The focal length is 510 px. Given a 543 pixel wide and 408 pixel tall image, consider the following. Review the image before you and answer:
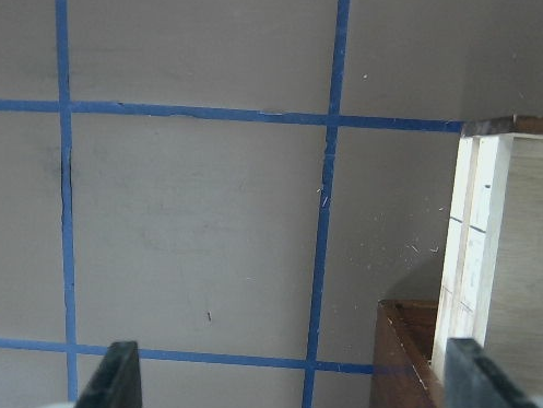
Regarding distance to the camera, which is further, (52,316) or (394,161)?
(52,316)

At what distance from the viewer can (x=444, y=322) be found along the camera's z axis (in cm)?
35.5

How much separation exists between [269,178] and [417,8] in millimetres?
190

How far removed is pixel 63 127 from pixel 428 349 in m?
0.363

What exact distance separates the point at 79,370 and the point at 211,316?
0.483 ft

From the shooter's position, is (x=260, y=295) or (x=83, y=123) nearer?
(x=83, y=123)

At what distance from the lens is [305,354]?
496 mm

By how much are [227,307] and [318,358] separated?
0.102 meters

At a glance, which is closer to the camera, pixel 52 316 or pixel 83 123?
pixel 83 123

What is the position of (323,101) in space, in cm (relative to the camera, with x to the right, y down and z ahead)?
(4.5, -8.9, 45.0)

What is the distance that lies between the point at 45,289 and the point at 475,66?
442 mm

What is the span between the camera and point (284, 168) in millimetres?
462

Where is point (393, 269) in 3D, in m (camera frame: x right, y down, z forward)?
(0.114, 0.061, 0.478)

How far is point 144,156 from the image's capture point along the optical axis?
461 millimetres

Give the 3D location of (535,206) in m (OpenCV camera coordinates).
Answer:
(0.179, 0.002, 0.352)

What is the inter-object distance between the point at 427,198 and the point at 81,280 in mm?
333

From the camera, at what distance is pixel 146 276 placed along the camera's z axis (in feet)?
1.580

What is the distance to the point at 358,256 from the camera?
476 mm

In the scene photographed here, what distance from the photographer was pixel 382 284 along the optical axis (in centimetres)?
48.1

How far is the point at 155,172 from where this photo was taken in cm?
46.3

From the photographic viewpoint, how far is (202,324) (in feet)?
1.610
